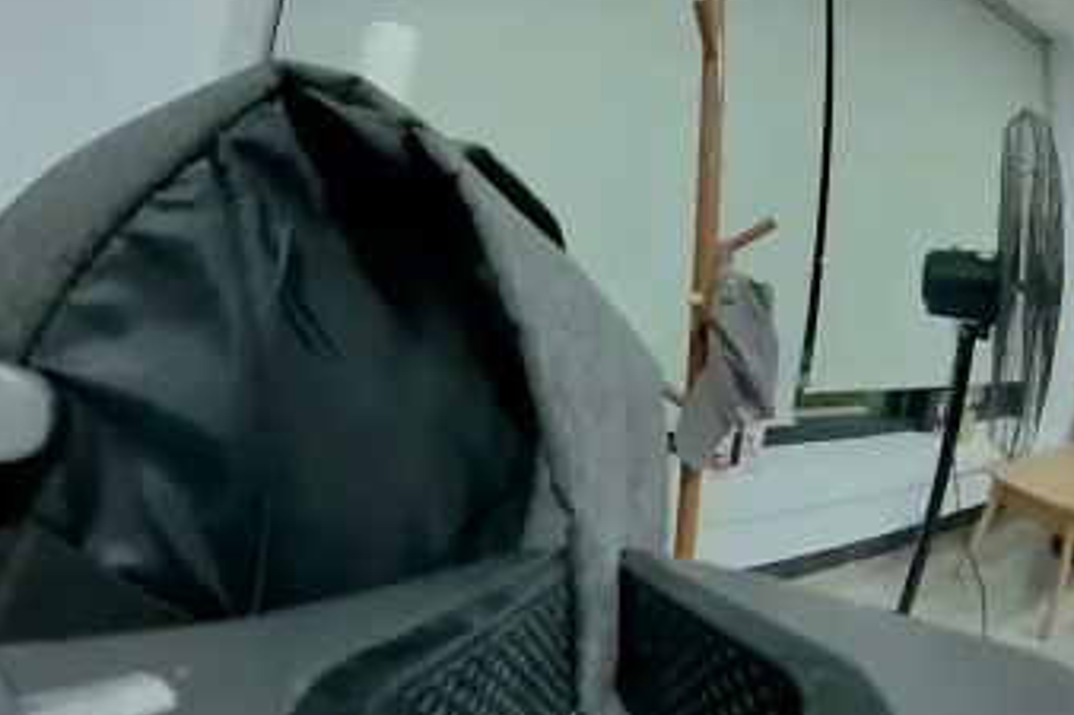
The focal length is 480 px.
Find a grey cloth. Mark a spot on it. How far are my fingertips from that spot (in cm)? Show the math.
Where the fingertips would meet: pixel (577, 540), depth ~ 10.7 cm
Grey cloth: pixel (732, 395), depth ~ 61.0 cm
Ahead = object depth - fingertip depth = 61.0 - 10.7 = 50.3 cm
Right of the fingertips ~ 17.2 cm
Down from the fingertips ~ 5.2 cm
Distance = sqrt(ahead**2 + right**2 + down**2) = sqrt(50.3**2 + 17.2**2 + 5.2**2) = 53.4 cm
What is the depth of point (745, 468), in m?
1.495
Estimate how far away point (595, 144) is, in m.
1.309
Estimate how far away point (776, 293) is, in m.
1.543
